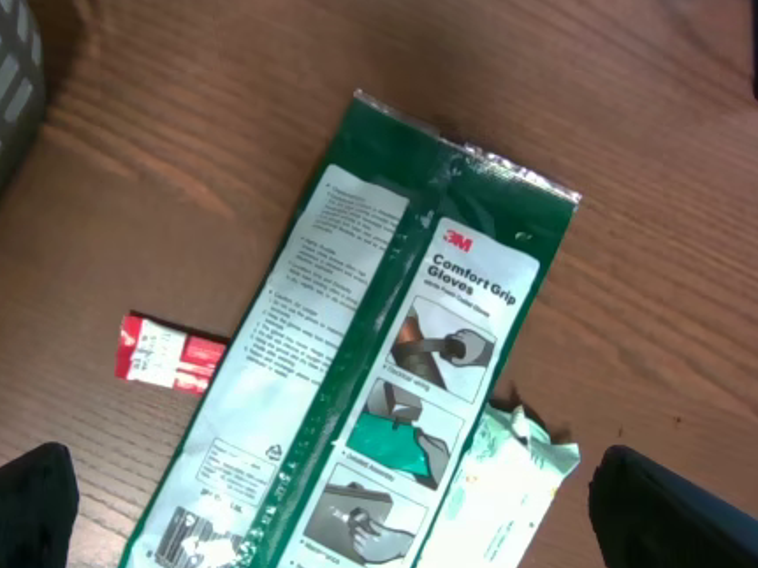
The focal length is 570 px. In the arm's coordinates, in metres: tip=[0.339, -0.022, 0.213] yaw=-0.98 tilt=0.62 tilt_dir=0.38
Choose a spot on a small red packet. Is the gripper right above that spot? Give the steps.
Small red packet: at (171, 356)
Where the gripper would land: (269, 400)
Offset right in the picture ≈ -0.053 m
Offset up in the picture ≈ 0.022 m
Picture right, in the arm's axes = (cos(yaw), sin(yaw)) = (cos(-0.98), sin(-0.98)) = (0.557, -0.830)
Picture up, in the arm's axes = (-sin(yaw), cos(yaw)) = (0.830, 0.557)
Move = offset right * picture right + offset up * picture up = -0.053 * (0.557, -0.830) + 0.022 * (0.830, 0.557) = (-0.011, 0.056) m
New position = tip + move = (0.339, -0.022) + (-0.011, 0.056) = (0.328, 0.034) m
Distance to move = sqrt((-0.011)^2 + 0.056^2) = 0.057 m
Lined up (within 0.02 m)? 0.057 >= 0.02, so no
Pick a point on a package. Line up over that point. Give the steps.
Package: at (296, 503)
Where the gripper would land: (269, 400)
Offset right in the picture ≈ 0.015 m
Offset up in the picture ≈ -0.050 m
Picture right, in the arm's axes = (cos(yaw), sin(yaw)) = (cos(-0.98), sin(-0.98)) = (0.557, -0.830)
Picture up, in the arm's axes = (-sin(yaw), cos(yaw)) = (0.830, 0.557)
Move = offset right * picture right + offset up * picture up = 0.015 * (0.557, -0.830) + (-0.050) * (0.830, 0.557) = (-0.033, -0.040) m
New position = tip + move = (0.339, -0.022) + (-0.033, -0.040) = (0.306, -0.062) m
Distance to move = sqrt((-0.033)^2 + (-0.040)^2) = 0.052 m
Lined up before the move (within 0.02 m)? 0.052 >= 0.02, so no
